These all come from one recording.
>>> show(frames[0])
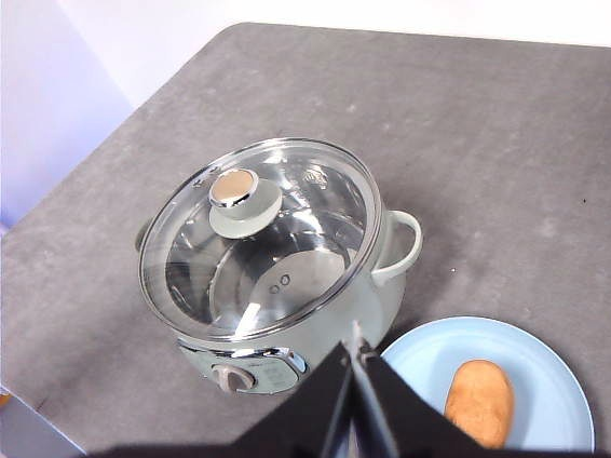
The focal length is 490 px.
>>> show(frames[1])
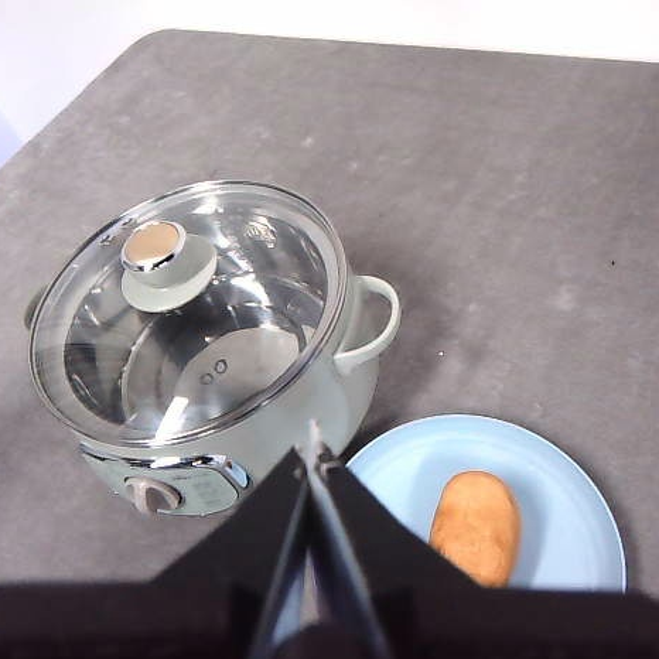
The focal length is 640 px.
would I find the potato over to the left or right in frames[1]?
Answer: right
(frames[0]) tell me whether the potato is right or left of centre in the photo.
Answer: right
